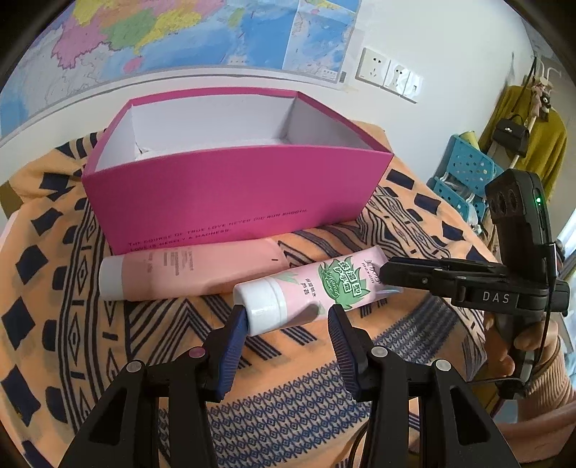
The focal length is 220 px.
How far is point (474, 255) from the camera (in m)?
0.291
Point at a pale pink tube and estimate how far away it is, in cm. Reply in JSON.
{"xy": [211, 269], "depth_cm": 16.8}
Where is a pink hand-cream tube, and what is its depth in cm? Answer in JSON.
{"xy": [297, 296], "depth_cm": 12.6}
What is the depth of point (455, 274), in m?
0.122
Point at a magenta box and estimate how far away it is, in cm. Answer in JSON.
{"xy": [208, 165], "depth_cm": 13.5}
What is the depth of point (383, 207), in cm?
32.0
